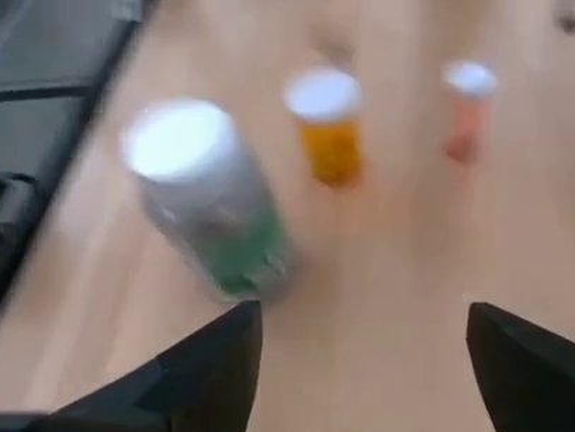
(1) up or down in the picture so the gripper points at the white cap at pixel column 322, row 96
Solution: Up.
(2) Distance the end effector must still advance to draw even with the white cap at pixel column 322, row 96?
Solution: 20.0 cm.
(3) gripper has to go right for the white cap at pixel column 322, row 96?
Solution: No.
